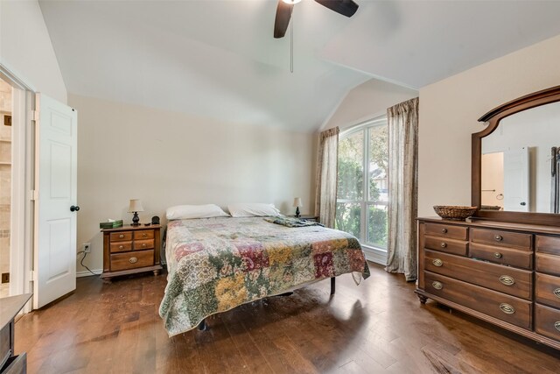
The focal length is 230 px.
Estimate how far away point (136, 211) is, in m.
3.138
